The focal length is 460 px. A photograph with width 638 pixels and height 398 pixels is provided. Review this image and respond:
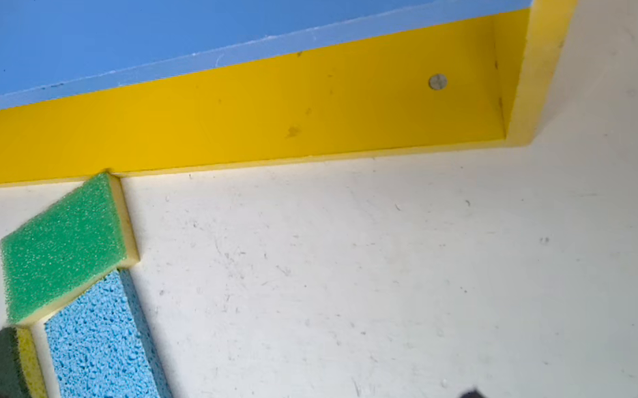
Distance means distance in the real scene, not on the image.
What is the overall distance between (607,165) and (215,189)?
223mm

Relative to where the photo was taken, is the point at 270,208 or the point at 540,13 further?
the point at 270,208

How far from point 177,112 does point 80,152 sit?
3.76 inches

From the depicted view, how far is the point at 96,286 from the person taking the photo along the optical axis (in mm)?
314

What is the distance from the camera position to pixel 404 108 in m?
0.280

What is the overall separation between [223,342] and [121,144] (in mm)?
161

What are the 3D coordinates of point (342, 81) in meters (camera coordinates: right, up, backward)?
(0.013, 0.071, -0.294)

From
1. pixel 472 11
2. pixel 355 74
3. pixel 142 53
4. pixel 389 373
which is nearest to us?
pixel 472 11

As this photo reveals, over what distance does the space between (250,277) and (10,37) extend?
0.191 meters

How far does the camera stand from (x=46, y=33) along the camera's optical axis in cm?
19.8

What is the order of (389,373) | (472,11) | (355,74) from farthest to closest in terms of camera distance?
1. (355,74)
2. (389,373)
3. (472,11)

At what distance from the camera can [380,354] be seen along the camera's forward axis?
0.270m

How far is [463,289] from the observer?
0.265m

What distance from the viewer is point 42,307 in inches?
12.65

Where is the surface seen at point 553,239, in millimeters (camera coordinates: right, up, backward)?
(113, -17, -259)

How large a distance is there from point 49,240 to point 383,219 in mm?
248

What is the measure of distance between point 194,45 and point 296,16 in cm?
4.2

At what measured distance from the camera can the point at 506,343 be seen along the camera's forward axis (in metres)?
0.256

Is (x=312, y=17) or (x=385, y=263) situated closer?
(x=312, y=17)

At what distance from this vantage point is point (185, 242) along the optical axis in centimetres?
31.8

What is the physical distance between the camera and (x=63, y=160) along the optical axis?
352mm

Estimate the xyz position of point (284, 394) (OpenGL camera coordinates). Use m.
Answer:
(-0.023, -0.105, -0.279)

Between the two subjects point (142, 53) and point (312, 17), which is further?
point (142, 53)
